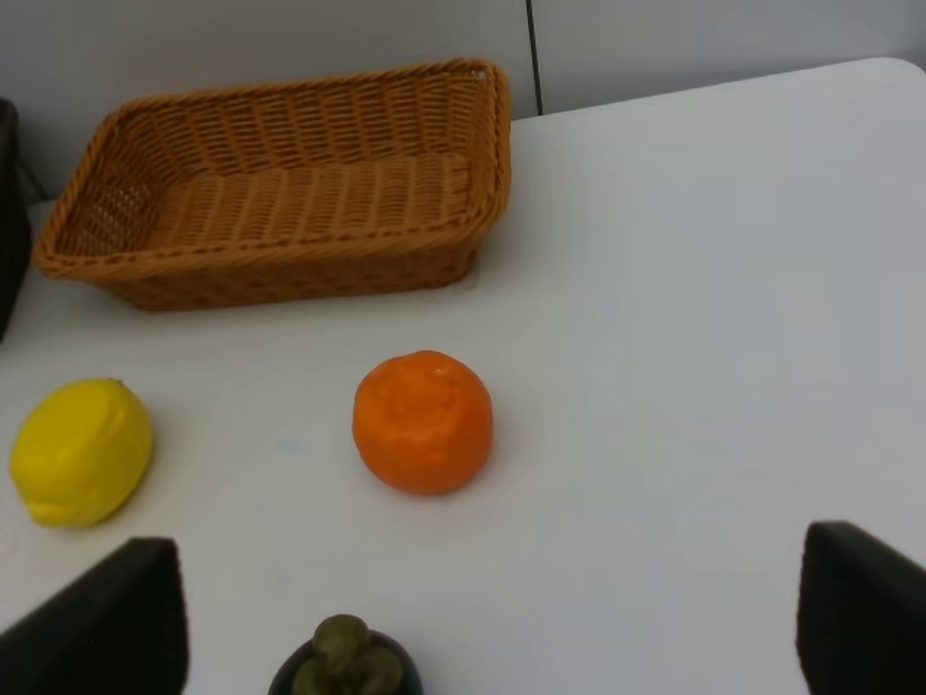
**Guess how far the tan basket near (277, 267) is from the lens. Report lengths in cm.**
It's 49.8 centimetres away.

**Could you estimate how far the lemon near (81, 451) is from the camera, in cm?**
The depth is 43.8 centimetres.

